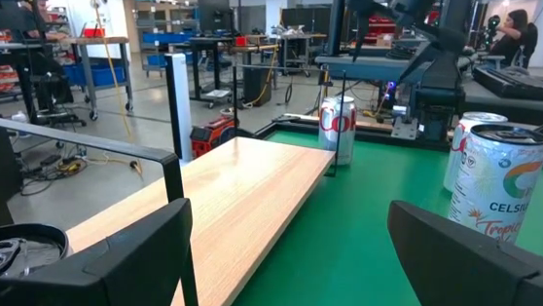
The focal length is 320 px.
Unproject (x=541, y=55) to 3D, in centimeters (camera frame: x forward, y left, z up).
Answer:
(345.8, -290.3, 105.0)

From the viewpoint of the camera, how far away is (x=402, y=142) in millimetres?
689

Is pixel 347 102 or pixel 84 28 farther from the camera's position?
pixel 84 28

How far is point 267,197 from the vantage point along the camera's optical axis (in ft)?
1.29

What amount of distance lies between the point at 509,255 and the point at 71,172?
265.5cm

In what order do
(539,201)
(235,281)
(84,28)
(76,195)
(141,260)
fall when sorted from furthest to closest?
1. (84,28)
2. (76,195)
3. (539,201)
4. (235,281)
5. (141,260)

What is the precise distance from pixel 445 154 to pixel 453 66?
17.0 centimetres

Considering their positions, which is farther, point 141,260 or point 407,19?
point 407,19

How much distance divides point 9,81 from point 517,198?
451.0 centimetres

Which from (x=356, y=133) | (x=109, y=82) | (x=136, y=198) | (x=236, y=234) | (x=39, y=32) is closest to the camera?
(x=236, y=234)

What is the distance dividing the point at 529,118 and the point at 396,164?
0.40 metres

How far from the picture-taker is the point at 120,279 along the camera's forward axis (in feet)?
0.20

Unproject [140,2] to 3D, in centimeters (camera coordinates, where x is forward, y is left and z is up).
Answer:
(405.9, 170.9, 195.9)

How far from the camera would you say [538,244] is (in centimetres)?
37.3

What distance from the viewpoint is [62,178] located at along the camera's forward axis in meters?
2.15

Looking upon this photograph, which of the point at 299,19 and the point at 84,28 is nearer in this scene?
the point at 84,28

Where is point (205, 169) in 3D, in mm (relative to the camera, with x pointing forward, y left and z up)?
(474, 100, -25)

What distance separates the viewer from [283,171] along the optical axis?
1.544 feet

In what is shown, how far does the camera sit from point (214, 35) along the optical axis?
3.57m

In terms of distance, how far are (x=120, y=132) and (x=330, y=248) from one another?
9.495 feet

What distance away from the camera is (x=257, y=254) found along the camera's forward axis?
29.6 centimetres

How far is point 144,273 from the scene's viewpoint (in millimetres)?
70

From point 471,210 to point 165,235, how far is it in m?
0.28
